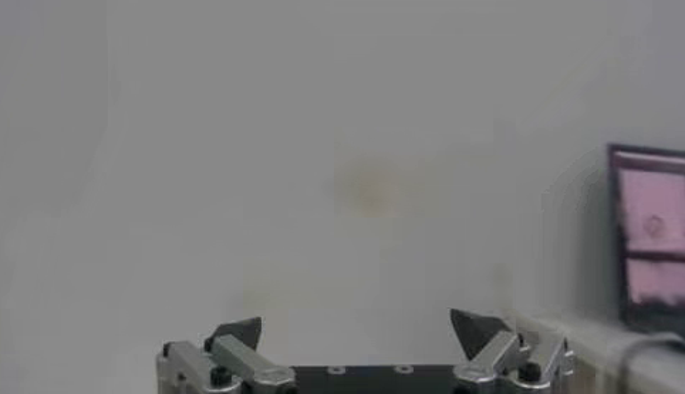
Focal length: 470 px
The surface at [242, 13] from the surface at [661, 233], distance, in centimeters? 65.9
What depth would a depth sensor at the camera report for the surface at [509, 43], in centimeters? 69.5
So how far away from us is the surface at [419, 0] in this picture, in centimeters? 67.9
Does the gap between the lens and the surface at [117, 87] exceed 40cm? Yep
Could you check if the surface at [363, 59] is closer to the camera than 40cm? Nope
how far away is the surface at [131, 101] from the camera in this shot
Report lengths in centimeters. 62.7
